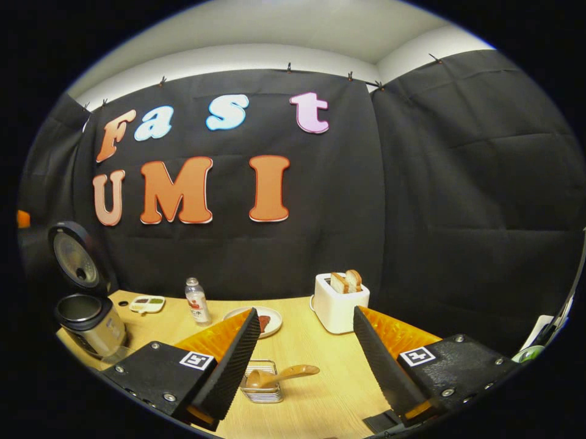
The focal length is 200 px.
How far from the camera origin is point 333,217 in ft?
2.725

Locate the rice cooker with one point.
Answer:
(90, 326)

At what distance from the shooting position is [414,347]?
69 millimetres

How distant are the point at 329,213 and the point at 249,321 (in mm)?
738

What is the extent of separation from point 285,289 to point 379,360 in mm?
789

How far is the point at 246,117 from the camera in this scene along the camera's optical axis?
2.452ft

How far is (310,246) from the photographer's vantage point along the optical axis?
820 mm

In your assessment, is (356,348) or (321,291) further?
(321,291)

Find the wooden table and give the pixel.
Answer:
(319, 402)

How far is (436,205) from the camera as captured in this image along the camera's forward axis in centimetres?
59.8

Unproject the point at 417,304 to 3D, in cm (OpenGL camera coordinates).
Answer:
(51.7, -40.4, -61.5)

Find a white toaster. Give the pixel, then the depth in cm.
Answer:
(337,302), 45.4 cm

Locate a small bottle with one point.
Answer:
(196, 300)

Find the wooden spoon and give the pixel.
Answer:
(282,375)

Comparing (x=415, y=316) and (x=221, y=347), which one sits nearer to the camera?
(x=221, y=347)

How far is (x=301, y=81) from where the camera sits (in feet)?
2.556

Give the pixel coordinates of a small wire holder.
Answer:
[262,394]

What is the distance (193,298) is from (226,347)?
53.6cm

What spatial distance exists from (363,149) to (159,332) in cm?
120.4

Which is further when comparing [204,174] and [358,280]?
[204,174]

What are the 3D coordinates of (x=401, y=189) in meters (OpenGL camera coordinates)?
(0.488, 0.155, -0.765)

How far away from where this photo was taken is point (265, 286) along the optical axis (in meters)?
0.795

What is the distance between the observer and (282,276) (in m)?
0.806
